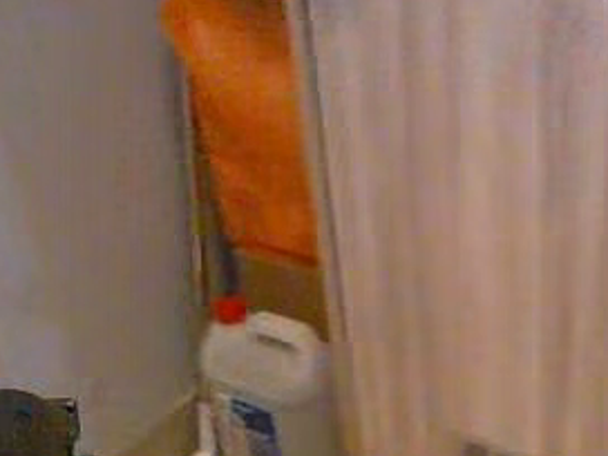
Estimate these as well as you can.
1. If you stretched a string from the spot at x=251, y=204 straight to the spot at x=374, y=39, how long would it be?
Approx. 36.9 cm
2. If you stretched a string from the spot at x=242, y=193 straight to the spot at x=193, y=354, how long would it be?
Approx. 24.0 cm
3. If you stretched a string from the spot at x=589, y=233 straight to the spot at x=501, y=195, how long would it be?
Approx. 7.5 cm
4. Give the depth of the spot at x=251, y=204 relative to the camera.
Approx. 105.6 cm
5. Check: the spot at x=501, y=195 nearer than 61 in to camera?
Yes
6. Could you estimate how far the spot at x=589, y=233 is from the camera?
Approx. 66.9 cm
